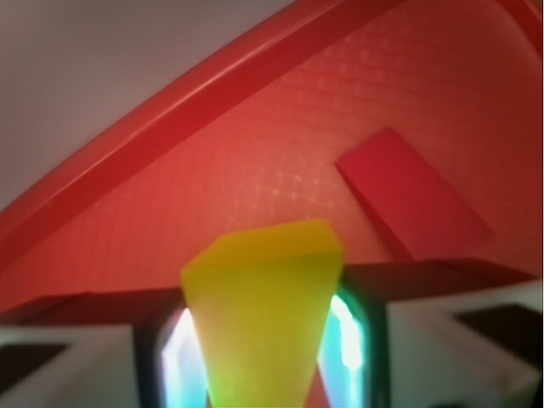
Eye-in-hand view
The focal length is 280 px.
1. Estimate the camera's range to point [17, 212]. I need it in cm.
14 centimetres
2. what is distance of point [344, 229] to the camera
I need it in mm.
127 millimetres
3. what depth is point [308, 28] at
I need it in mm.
124 millimetres
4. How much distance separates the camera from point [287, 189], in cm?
13 centimetres
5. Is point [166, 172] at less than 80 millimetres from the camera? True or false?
false
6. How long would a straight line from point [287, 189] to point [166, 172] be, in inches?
2 inches
